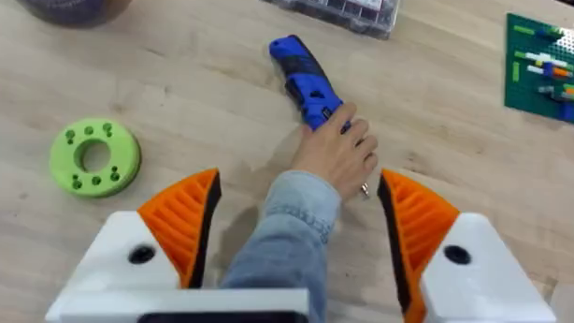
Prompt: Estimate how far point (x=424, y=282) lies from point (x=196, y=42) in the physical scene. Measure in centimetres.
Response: 39.6cm

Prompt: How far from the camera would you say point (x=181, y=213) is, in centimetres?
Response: 15.4cm

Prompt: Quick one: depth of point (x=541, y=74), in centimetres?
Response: 53.5cm

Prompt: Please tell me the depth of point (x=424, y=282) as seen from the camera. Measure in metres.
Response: 0.110m

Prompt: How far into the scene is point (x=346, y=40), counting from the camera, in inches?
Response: 18.3in

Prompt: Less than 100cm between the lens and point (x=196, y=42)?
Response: yes

